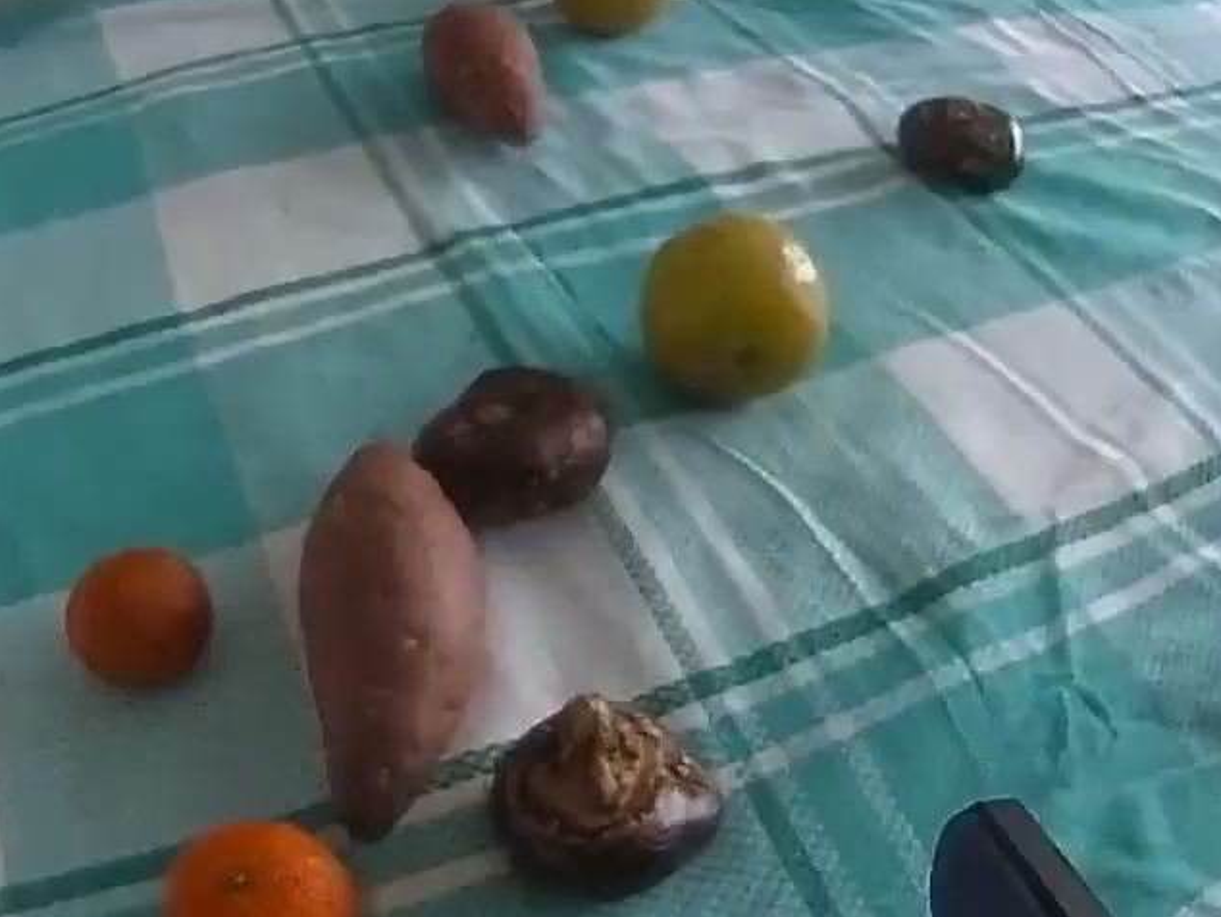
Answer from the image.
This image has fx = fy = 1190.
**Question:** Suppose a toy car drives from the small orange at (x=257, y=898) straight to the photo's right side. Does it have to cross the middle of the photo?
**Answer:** Yes.

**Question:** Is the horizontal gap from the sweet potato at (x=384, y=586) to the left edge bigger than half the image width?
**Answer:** No.

